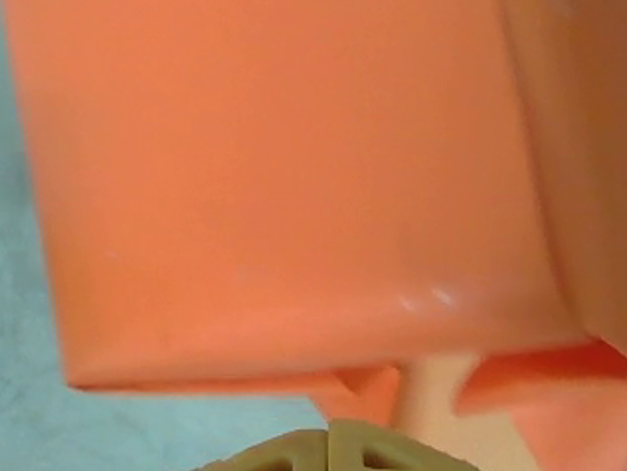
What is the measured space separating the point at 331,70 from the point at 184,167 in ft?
0.139

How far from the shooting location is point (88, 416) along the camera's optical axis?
0.341 m

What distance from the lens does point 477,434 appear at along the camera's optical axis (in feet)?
0.683

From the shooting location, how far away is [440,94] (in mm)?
115

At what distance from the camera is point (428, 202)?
0.387 feet

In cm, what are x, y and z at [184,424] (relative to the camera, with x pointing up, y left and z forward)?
(-7.0, 4.8, 29.6)

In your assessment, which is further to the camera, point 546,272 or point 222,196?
point 222,196

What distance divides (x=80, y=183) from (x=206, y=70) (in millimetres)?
53

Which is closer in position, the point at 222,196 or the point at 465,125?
the point at 465,125

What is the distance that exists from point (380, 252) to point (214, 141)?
0.143 ft

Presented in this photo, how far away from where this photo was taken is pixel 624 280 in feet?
0.362

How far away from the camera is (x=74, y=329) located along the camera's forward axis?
0.193 meters

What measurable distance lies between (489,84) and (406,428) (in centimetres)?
13.6

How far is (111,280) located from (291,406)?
97 millimetres

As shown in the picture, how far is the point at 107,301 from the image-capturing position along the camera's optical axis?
18.1cm

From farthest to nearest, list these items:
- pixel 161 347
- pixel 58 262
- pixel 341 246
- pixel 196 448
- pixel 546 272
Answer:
pixel 196 448
pixel 58 262
pixel 161 347
pixel 341 246
pixel 546 272

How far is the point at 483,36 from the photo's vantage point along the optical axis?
0.109m

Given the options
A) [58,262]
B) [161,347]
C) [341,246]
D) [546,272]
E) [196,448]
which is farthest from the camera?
[196,448]

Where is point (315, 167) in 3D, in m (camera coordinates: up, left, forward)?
(0.012, 0.000, 0.132)

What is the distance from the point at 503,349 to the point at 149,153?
85 mm

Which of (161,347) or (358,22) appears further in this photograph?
(161,347)

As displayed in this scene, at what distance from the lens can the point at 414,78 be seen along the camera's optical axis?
4.63 inches

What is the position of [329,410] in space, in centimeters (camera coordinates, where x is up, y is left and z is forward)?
(-5.2, -0.5, 23.7)
